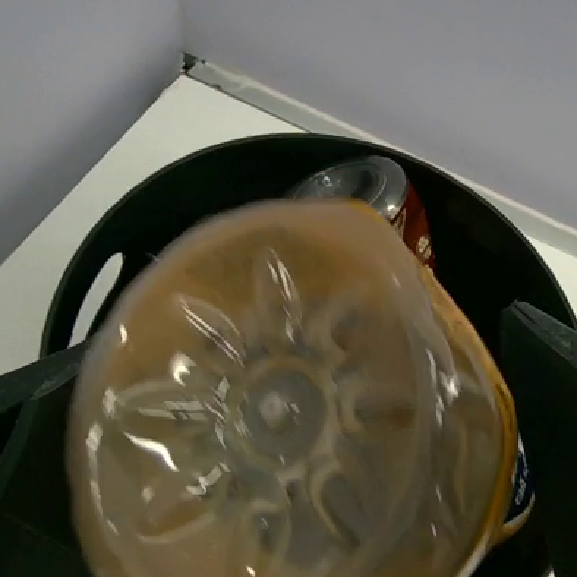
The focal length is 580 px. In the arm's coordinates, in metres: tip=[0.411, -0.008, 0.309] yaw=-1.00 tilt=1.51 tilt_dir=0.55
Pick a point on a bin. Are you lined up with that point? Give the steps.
Bin: at (259, 161)
Spot straight below the gripper: (252, 525)
Offset right in the image ≈ -0.027 m
Offset up in the image ≈ 0.102 m
Image right, in the arm's axes = (cos(yaw), sin(yaw)) = (cos(-1.00), sin(-1.00)) = (0.540, -0.841)
Image up, in the arm's axes = (-sin(yaw), cos(yaw)) = (0.841, 0.540)
Move = offset right × image right + offset up × image up = -0.027 × (0.540, -0.841) + 0.102 × (0.841, 0.540) = (0.071, 0.078) m
Target = tip + move = (0.411, -0.008) + (0.071, 0.078) = (0.482, 0.070) m
Length of the move = √(0.071² + 0.078²) = 0.105 m
Lined up (within 0.02 m)? 0.105 ≥ 0.02, so no
